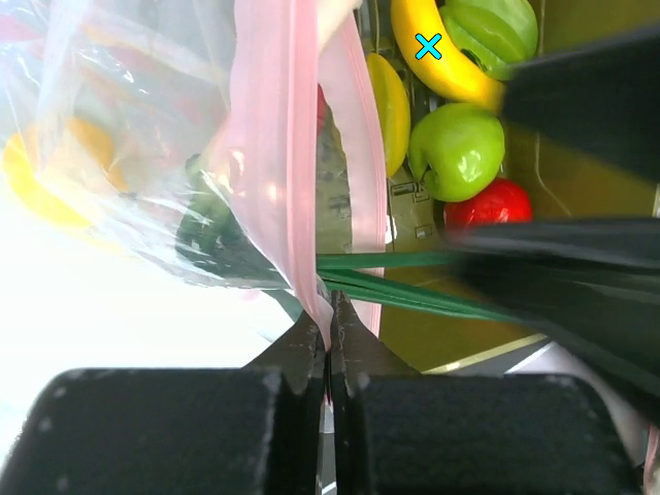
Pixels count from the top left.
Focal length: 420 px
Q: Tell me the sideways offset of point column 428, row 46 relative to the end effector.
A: For point column 428, row 46: 8.0 centimeters right.
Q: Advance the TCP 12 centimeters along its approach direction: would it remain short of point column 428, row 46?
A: Yes.
